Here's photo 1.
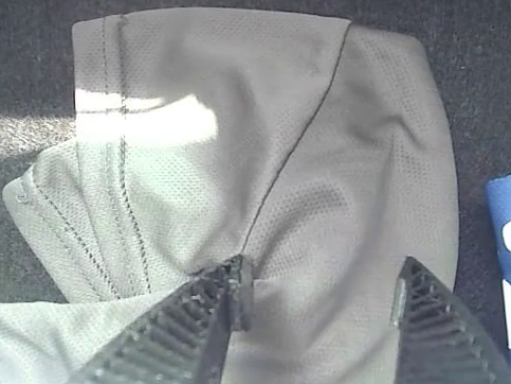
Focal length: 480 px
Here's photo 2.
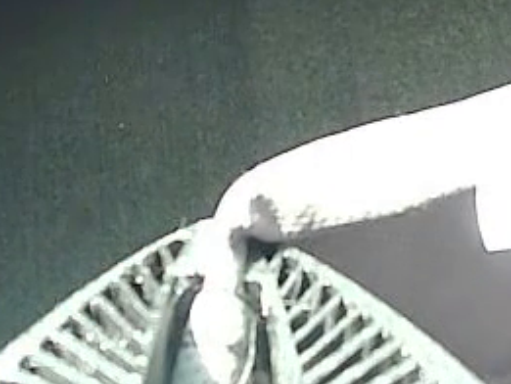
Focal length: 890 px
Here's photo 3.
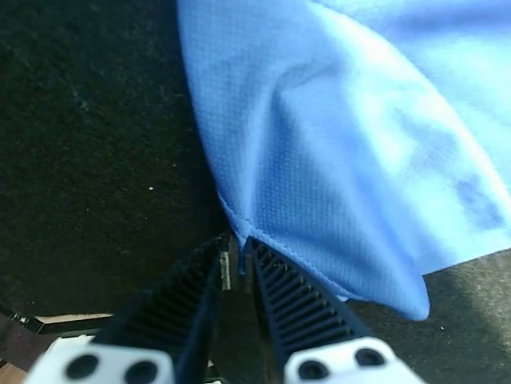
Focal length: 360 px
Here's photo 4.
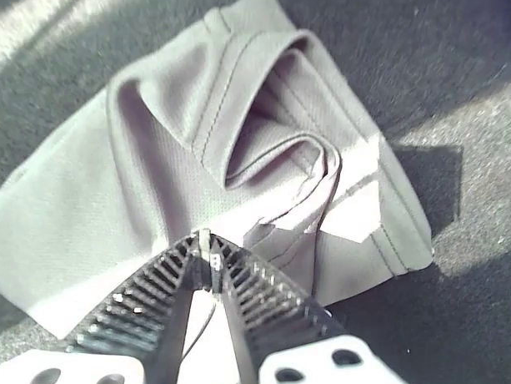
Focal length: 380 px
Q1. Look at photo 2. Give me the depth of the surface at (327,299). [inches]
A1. 4.4

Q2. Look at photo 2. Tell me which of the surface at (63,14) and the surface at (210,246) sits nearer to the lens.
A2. surface at (210,246)

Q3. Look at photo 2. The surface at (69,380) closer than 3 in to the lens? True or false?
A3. false

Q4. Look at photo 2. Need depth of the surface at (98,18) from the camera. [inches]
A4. 12.5

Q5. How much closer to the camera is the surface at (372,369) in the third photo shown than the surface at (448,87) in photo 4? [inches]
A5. 3.4

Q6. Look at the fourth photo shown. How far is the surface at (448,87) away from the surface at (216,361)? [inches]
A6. 6.6

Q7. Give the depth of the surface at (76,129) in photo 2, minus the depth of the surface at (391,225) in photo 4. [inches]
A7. 6.0

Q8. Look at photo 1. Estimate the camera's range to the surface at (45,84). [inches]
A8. 8.0

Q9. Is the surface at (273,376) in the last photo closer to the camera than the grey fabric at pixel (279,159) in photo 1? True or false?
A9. true

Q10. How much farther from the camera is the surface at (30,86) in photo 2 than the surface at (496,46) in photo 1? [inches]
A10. 5.7

